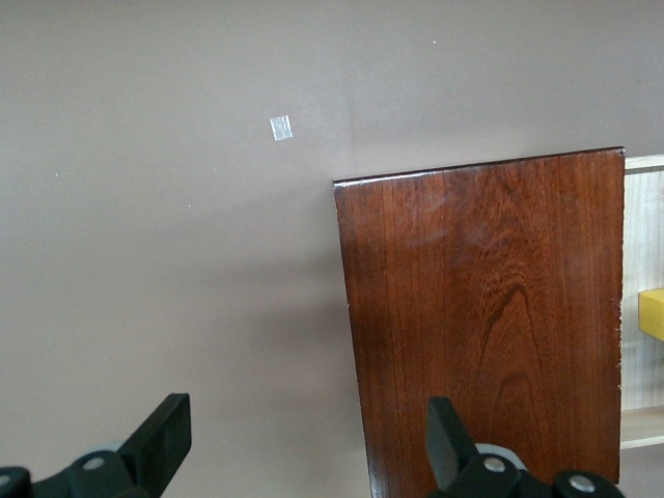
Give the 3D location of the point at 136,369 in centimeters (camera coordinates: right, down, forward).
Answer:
(-29.9, 17.5, 60.0)

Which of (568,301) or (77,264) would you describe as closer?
(568,301)

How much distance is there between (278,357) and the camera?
0.60 metres

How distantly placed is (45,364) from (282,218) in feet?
1.39

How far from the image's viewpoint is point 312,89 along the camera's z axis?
0.53 metres

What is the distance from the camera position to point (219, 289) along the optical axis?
579 millimetres

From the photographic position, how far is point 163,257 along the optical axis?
56.8 cm

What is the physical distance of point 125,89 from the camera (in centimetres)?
52.4

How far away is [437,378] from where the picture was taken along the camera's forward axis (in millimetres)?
382

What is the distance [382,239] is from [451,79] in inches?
11.81

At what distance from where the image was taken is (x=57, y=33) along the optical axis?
1.674 feet

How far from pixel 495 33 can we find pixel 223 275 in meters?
0.49

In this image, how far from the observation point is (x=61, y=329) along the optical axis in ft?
1.92

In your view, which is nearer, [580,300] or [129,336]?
[580,300]

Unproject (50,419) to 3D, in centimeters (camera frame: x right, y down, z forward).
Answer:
(-43.9, 25.6, 61.3)

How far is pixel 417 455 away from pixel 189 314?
0.37 m

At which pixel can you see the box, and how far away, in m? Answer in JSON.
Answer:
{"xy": [488, 322], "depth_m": 0.373}
